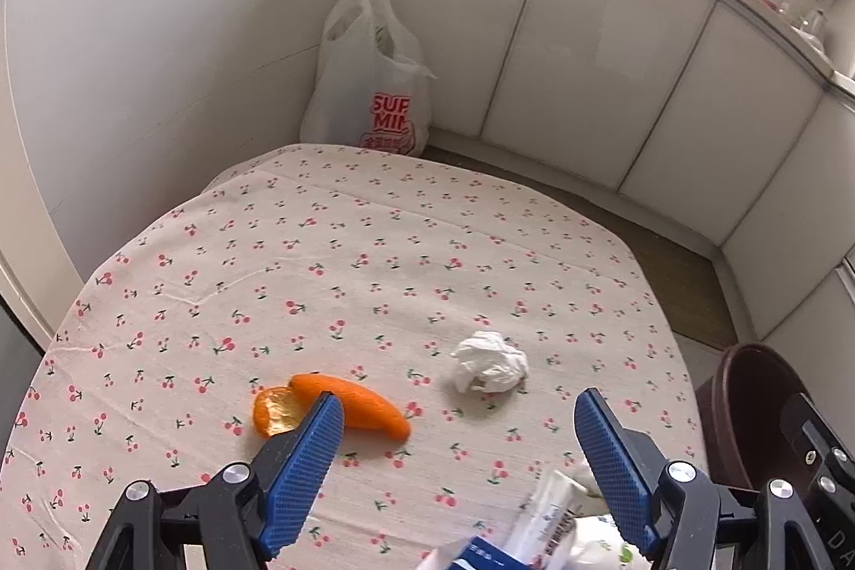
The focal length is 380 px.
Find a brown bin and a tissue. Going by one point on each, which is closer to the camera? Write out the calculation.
Brown bin: at (741, 402), depth ≈ 41.8 cm
Tissue: at (489, 364), depth ≈ 26.9 cm
Comparison: 26.9 < 41.8
Closer: tissue
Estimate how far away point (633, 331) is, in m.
0.362
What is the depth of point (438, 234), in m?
0.378
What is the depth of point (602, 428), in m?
0.094
